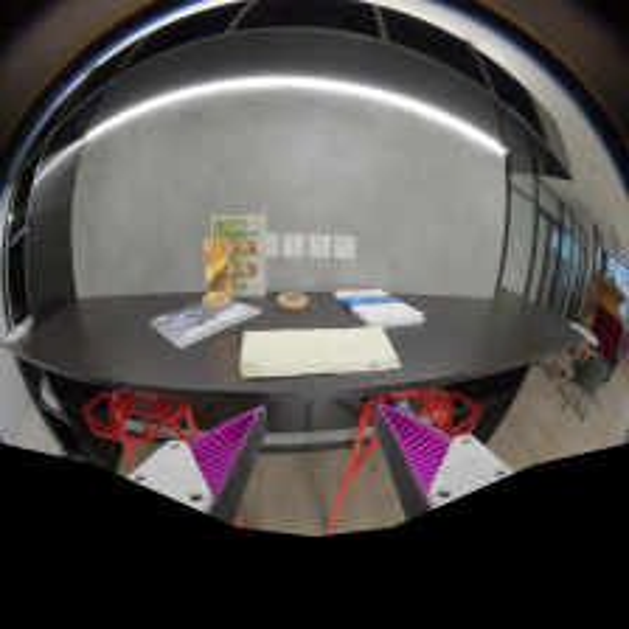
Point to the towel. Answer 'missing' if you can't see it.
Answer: (318,352)
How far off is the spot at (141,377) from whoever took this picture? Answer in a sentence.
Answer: That's 0.417 metres.
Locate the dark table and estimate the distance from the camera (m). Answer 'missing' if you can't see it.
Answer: (113,360), 0.449 metres
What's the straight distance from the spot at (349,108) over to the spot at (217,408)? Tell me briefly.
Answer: Roughly 1.708 metres.
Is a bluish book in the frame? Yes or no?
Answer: yes
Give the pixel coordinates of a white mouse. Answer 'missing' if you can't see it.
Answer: missing
